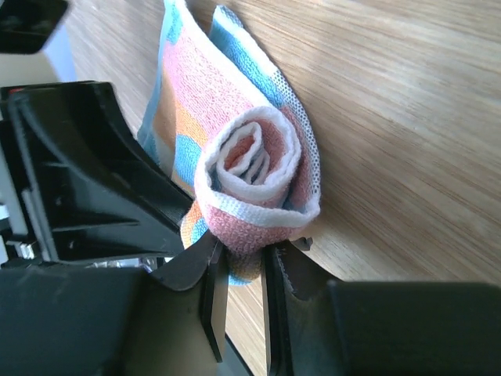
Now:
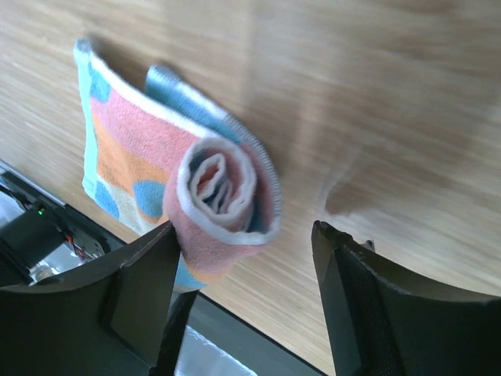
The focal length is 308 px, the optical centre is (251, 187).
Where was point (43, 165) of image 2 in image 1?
hidden
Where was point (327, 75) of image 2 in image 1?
[406, 118]
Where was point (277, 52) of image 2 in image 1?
[354, 85]
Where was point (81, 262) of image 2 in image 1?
[139, 265]
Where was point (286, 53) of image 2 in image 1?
[364, 88]
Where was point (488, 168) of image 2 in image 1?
out of view
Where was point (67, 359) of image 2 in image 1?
on the gripper
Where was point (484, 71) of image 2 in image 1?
out of view
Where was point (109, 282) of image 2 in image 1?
on the gripper
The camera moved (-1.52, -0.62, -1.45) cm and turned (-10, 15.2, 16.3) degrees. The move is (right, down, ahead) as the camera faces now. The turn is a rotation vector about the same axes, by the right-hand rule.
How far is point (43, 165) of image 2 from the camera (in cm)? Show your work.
Same point in image 1: hidden, so can't triangulate
Depth by eye ≈ 33.3 cm
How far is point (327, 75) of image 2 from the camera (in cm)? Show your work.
Same point in image 1: (406, 118)
Lens distortion: small
Without the rotation = (406, 118) rotated by (10, -15.2, -16.3) degrees = (289, 38)
Shift in x = 289 - 327 = -38 px
Pixels from centre = 289 - 251 = 38 px
Depth = (focal length * move right - pixels from centre * move ahead) / shift = (308 * (-1.52) - 38 * (-1.45)) / (-38) = (-468.16 - (-55.1)) / (-38) = -413.06 / (-38) = 10.9 cm
